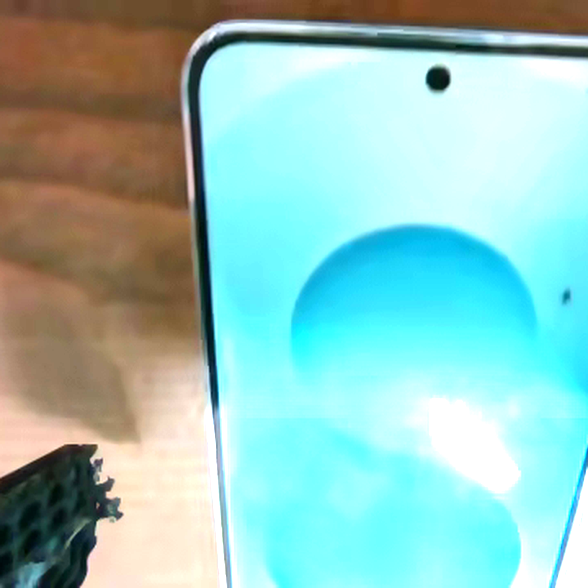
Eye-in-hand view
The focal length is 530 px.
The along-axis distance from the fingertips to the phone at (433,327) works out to 0.2 inches.
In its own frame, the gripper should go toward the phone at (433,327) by 0.5 inches right and 1.1 inches up.
